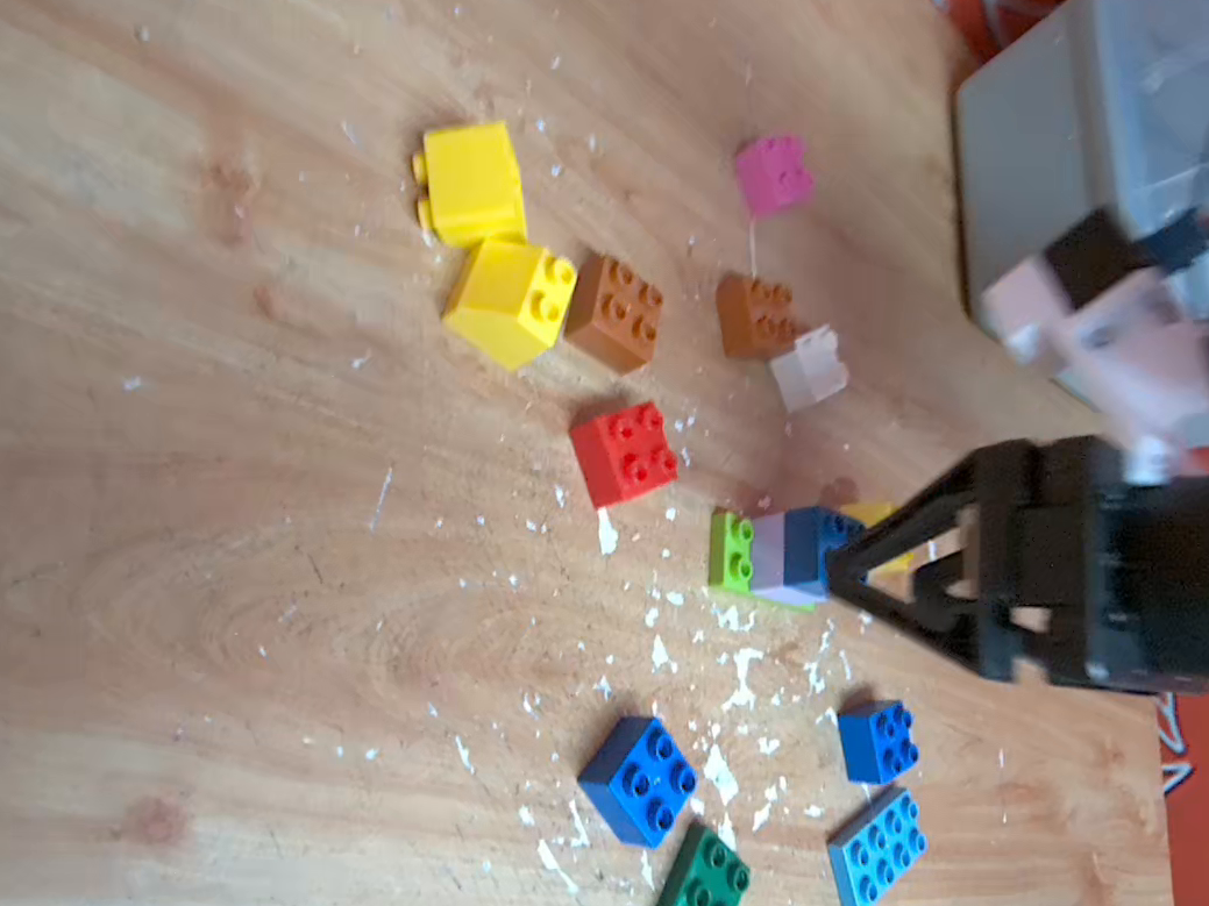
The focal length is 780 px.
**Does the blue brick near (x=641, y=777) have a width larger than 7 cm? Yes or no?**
no

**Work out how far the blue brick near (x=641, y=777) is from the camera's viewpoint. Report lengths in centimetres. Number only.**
28.3

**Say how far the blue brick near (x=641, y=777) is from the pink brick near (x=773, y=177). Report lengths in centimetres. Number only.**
28.4

